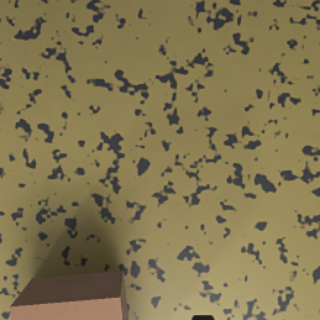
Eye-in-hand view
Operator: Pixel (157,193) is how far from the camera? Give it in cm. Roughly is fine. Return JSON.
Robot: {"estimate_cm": 22}
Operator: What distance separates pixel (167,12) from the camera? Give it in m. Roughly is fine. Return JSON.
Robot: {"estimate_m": 0.21}
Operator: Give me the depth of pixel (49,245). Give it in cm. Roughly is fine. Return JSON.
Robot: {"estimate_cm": 21}
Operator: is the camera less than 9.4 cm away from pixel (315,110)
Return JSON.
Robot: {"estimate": false}
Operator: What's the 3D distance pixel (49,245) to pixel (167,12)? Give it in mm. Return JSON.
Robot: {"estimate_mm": 106}
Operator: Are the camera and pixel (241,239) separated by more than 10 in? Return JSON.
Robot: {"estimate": false}
